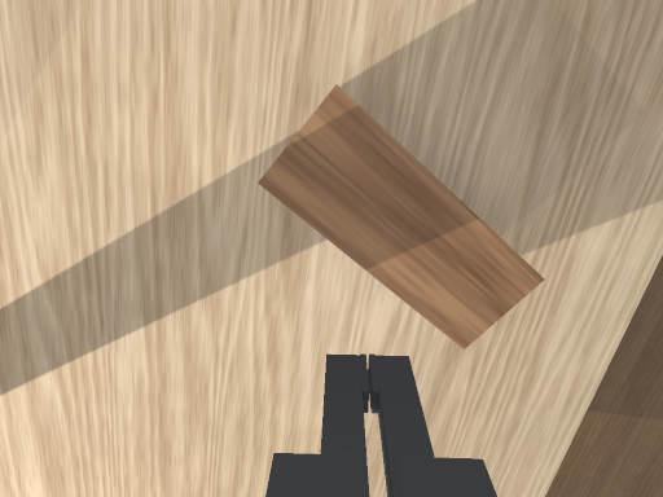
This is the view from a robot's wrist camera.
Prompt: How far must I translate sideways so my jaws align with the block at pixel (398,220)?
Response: right by 0.7 inches

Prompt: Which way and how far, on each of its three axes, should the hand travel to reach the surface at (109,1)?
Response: left by 5.5 inches; up by 5.2 inches; forward by 5.7 inches

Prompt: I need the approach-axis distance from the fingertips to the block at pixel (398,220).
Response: 2.9 inches

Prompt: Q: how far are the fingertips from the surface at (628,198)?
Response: 9.4 inches

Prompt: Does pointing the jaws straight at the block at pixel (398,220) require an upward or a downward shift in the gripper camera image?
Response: up

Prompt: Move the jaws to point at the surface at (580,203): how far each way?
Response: right by 6.0 inches; up by 0.6 inches

